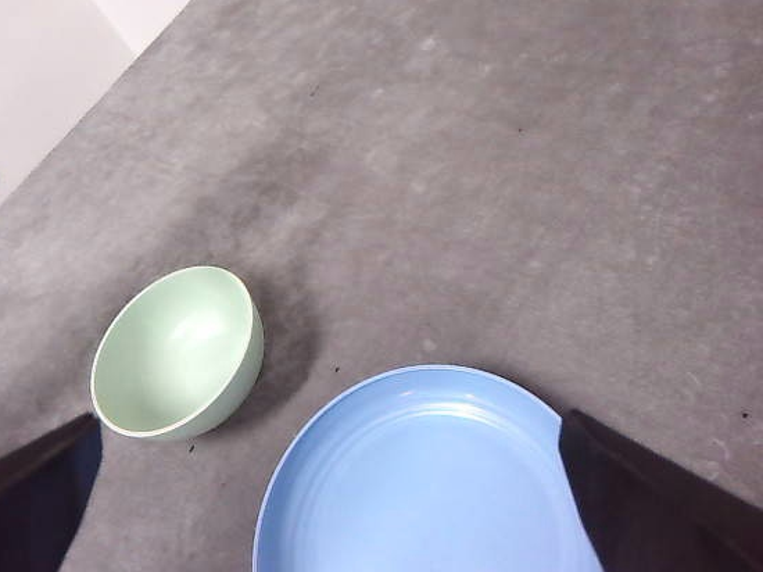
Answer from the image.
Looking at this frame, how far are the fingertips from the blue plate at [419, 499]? The blue plate at [419, 499] is 265 mm away.
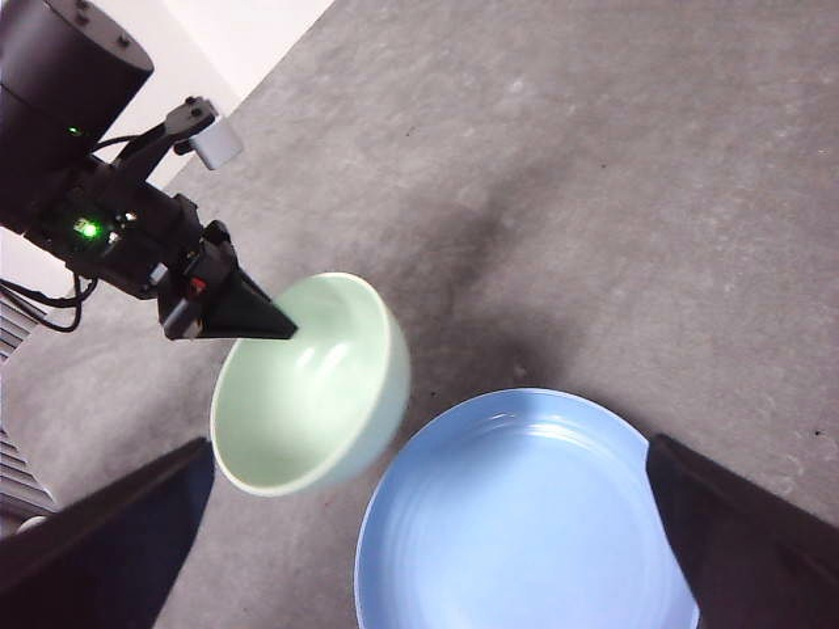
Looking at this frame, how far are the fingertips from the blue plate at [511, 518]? The blue plate at [511, 518] is 263 mm away.
